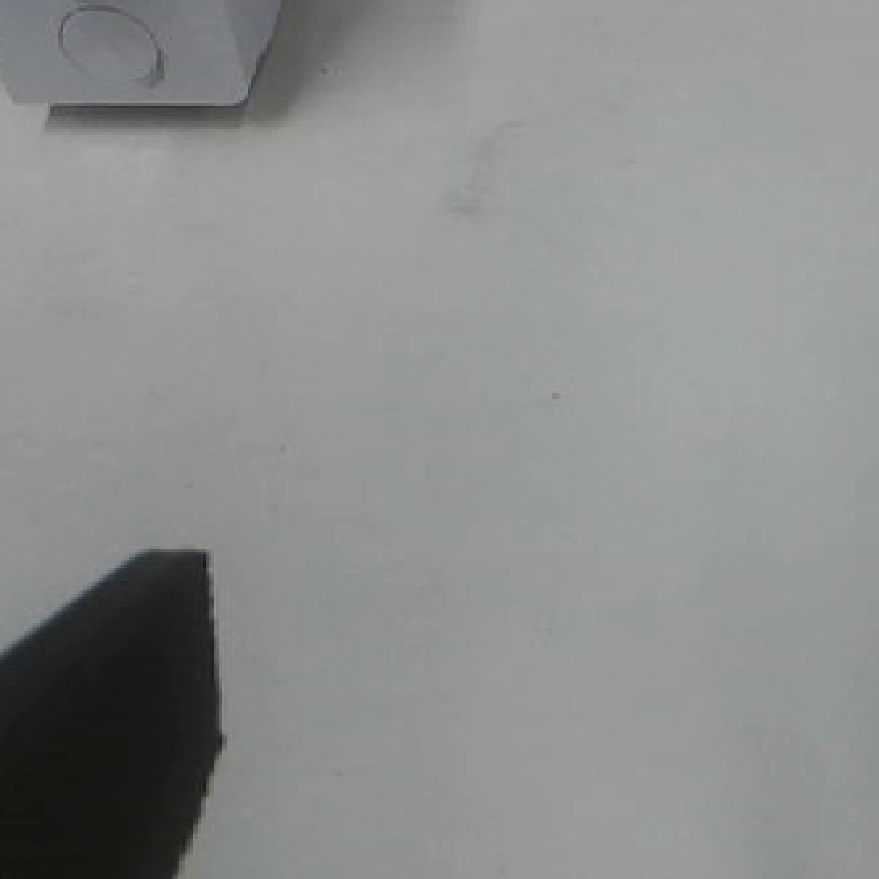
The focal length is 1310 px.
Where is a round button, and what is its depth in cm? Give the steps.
Pixel: (109, 43)
Opposite edges: (62, 44), (157, 44)
Span in pixels = 157 - 62 = 95 px
True span: about 3.5 cm
Distance from the camera = focal length * true span / span in pixels = 1310 * 3.5 / 95 = 48.3 cm
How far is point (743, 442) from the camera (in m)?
0.433
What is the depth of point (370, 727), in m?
0.370
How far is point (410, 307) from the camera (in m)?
0.472
